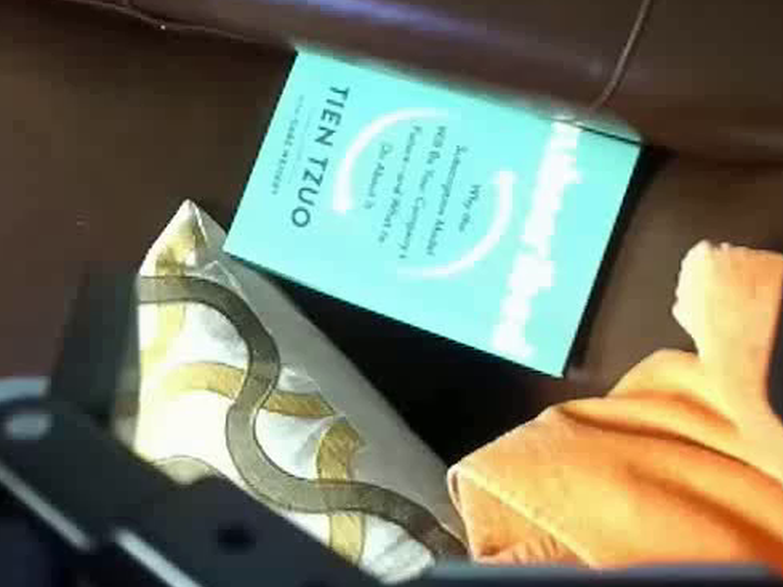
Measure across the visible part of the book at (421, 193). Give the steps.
Actual size ≈ 23.4 cm
Endpoints: (263, 136), (604, 259)
Size in the image = sqrt((604 - 263)^2 + (259 - 136)^2) = 363 px
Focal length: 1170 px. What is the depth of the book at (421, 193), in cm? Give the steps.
Distance = focal length * actual size / size in the image = 1170 * 23.4 / 363 = 75.4 cm
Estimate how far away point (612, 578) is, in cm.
9.7
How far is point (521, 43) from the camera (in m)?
0.635
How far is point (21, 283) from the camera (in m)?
0.831
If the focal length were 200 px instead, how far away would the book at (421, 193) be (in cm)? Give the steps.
Distance = focal length * actual size / size in the image = 200 * 23.4 / 363 = 12.9 cm
